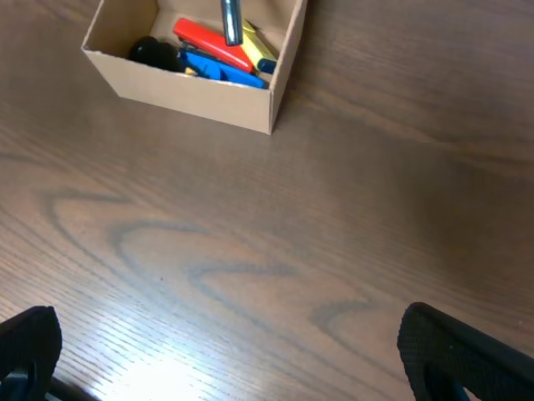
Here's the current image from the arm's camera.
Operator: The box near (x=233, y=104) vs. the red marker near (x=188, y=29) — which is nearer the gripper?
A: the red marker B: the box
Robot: B
